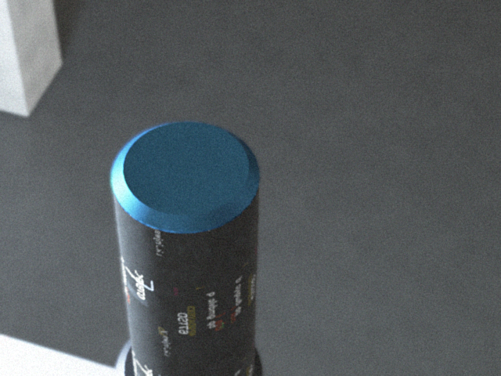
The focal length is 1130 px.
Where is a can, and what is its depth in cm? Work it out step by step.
Position in the image: (189, 249)
Endpoints: (120, 248), (257, 248)
Span in pixels = 257 − 120 = 137 px
Actual span ≈ 5.1 cm
Depth = focal length × actual span / span in pixels = 1130 × 5.1 / 137 = 42.1 cm
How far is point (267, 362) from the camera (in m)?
1.687
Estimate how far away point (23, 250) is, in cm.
181.9
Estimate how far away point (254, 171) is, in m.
0.402
